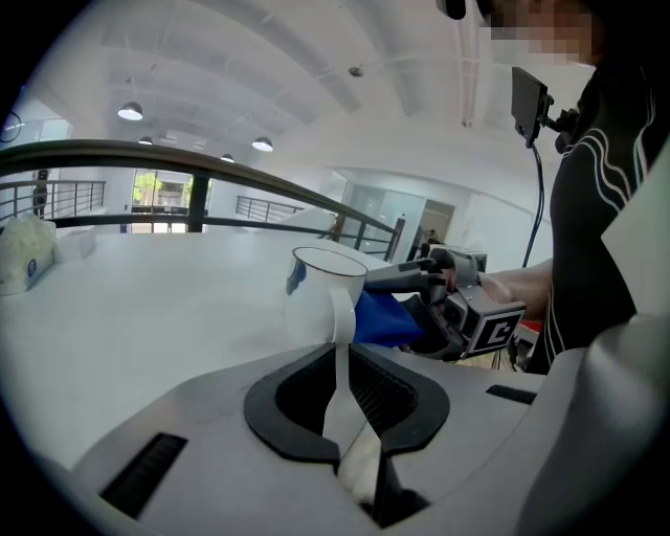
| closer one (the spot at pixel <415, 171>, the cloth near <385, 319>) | The cloth near <385, 319> |
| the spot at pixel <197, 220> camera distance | 18.7 inches |
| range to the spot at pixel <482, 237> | 87.0 inches |
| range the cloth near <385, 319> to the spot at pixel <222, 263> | 13.0 inches |
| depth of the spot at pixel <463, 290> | 6.0 inches |
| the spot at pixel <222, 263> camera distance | 11.5 inches |
